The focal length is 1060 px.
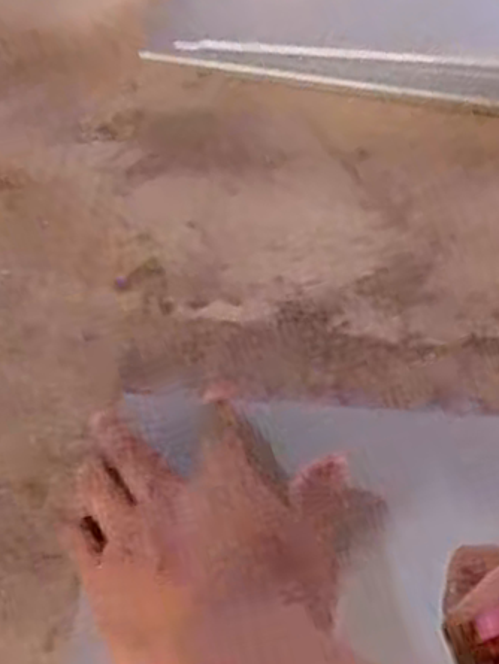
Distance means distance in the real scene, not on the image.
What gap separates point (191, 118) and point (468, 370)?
332 millimetres

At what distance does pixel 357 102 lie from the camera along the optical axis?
0.805 m

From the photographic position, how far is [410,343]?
1.990 feet

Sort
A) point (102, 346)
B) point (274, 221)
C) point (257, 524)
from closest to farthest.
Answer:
point (257, 524) → point (102, 346) → point (274, 221)

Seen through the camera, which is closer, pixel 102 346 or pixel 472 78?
pixel 102 346

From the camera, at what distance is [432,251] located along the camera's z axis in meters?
0.678

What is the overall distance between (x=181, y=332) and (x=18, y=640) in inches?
8.26

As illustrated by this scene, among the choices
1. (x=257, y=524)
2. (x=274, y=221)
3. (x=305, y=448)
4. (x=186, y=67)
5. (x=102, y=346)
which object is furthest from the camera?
(x=186, y=67)

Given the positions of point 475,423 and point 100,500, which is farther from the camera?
point 475,423

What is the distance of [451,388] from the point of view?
0.572 meters

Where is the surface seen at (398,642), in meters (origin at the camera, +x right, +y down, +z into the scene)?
(0.062, 0.130, 0.435)

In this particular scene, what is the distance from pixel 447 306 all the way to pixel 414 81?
0.691 feet

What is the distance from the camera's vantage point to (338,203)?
72.3 cm

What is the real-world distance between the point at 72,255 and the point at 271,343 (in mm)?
148

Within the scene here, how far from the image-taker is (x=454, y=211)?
0.711m

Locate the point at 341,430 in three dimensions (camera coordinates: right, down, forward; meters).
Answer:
(0.046, 0.050, 0.527)

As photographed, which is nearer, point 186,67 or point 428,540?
point 428,540

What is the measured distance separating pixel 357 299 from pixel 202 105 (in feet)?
0.876

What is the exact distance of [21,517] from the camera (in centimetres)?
50.2

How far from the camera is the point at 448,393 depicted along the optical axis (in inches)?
22.35

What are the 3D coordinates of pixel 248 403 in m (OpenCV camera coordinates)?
(0.000, 0.037, 0.541)

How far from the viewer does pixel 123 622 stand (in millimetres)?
417

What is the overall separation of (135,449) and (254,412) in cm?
7.5
